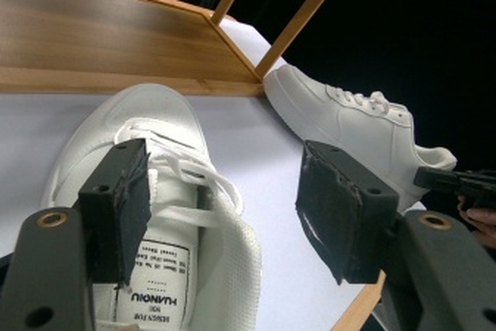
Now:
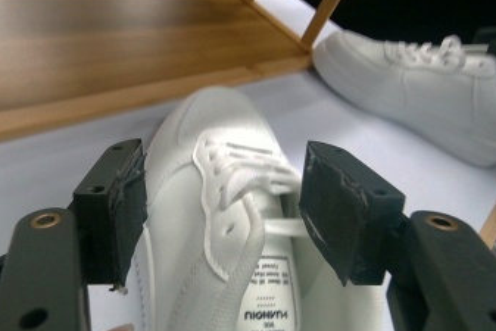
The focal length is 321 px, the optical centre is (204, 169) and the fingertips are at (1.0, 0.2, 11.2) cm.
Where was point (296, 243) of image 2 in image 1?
[204, 235]
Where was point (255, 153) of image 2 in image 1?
[177, 145]
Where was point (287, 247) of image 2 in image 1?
[192, 238]
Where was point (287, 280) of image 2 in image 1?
[184, 269]
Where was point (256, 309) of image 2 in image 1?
[145, 292]
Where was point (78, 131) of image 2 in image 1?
[6, 100]
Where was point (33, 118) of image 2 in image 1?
out of view
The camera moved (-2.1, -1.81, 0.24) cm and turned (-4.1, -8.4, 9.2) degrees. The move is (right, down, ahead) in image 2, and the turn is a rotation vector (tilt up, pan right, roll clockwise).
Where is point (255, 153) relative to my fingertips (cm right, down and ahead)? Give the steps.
Same point in image 1: (177, 145)
Lens distortion: small
Without the rotation = (177, 145) rotated by (4.1, 8.4, -9.2) degrees = (219, 123)
Disparity in x = 219 - 255 = -36 px
Pixels from centre = 219 - 204 = 15 px
Depth = (focal length * move right - pixels from centre * move ahead) / disparity = (321 * (-2.1) - 15 * 0.24) / (-36) = (-674.1 - 3.6) / (-36) = -677.7 / (-36) = 18.8 cm
Right of the camera = (x - centre x) * depth / focal length = (255 - 204) * 18.8 / 321 = 3.0 cm
Down from the camera = (y - centre y) * depth / focal length = (153 - 169) * 18.8 / 321 = -0.9 cm
From the fingertips = (right, down, depth) - fingertips = (3.0, -0.9, 18.8) - (1.0, 0.2, 11.2) = (2.0, -1.1, 7.6) cm
Is that point where the fingertips would close? no
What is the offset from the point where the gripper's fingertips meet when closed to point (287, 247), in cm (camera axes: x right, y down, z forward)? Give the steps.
Same point in image 1: (192, 238)
Lens distortion: small
Without the rotation = (192, 238) rotated by (4.1, 8.4, -9.2) degrees = (248, 212)
Disparity in x = 248 - 287 = -39 px
Pixels from centre = 248 - 204 = 44 px
Depth = (focal length * move right - pixels from centre * move ahead) / disparity = (321 * (-2.1) - 44 * 0.24) / (-39) = (-674.1 - 10.56) / (-39) = -684.66 / (-39) = 17.6 cm
Right of the camera = (x - centre x) * depth / focal length = (287 - 204) * 17.6 / 321 = 4.6 cm
Down from the camera = (y - centre y) * depth / focal length = (247 - 169) * 17.6 / 321 = 4.3 cm
From the fingertips = (right, down, depth) - fingertips = (4.6, 4.3, 17.6) - (1.0, 0.2, 11.2) = (3.6, 4.1, 6.4) cm
Is that point where the fingertips would close? no
